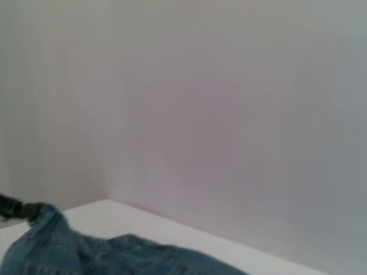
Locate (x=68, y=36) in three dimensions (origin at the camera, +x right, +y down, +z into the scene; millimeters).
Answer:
(-266, -231, 787)

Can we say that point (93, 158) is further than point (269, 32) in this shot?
Yes

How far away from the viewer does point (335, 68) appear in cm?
42.5

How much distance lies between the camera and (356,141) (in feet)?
1.410

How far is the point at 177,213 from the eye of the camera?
2.240 ft

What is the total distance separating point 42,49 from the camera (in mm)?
862

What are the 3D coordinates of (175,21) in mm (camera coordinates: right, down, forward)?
(-20, -197, 584)

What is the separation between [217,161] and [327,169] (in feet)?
0.603

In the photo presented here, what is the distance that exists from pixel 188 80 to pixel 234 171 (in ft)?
0.565

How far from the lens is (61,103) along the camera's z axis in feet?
2.835

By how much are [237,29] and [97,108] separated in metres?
0.398

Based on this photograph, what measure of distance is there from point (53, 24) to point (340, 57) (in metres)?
0.657

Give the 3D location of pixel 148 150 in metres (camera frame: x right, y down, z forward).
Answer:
(-0.078, 0.026, 0.700)

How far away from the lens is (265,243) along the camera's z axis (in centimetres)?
56.2

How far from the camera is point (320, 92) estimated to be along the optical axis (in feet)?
1.460

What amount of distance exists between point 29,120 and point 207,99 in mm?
613

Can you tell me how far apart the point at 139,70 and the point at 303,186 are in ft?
1.207

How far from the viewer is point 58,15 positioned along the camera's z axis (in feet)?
2.606

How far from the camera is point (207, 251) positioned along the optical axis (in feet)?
1.802

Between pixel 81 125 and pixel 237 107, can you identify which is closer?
pixel 237 107

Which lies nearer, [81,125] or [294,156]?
[294,156]
